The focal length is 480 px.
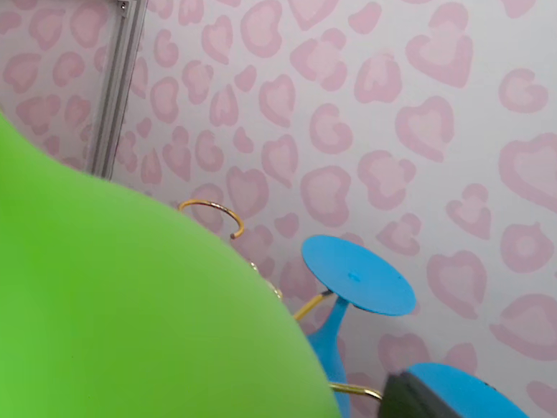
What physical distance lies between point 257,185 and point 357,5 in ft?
0.84

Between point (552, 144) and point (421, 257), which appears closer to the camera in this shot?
point (552, 144)

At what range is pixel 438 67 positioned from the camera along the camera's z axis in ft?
1.81

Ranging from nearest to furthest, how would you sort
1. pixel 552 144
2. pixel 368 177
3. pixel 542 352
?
1. pixel 552 144
2. pixel 542 352
3. pixel 368 177

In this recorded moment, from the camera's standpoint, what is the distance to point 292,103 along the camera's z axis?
64.4 cm

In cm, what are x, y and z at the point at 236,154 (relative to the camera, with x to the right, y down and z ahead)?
(-6.3, -7.3, 70.3)

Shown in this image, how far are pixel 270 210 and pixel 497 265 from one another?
262 millimetres

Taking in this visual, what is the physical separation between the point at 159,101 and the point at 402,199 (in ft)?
1.30

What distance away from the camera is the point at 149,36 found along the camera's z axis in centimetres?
74.7

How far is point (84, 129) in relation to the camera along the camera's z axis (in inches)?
31.58

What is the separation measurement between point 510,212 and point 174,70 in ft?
1.54

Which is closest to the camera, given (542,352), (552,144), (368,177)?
(552,144)

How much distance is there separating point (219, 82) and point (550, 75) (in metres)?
0.38

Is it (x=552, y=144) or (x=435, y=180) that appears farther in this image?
(x=435, y=180)

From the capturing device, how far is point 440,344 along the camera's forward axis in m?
0.61

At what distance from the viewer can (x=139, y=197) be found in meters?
0.07

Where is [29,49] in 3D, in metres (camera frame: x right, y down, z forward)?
(-0.371, -0.219, 0.639)

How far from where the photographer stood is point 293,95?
2.100 feet

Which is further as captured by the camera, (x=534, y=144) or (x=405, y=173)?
(x=405, y=173)

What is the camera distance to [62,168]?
59mm

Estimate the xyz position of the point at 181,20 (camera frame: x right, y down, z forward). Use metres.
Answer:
(-0.147, -0.272, 0.709)

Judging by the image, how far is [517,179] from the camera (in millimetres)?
539

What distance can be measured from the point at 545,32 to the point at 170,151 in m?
0.50
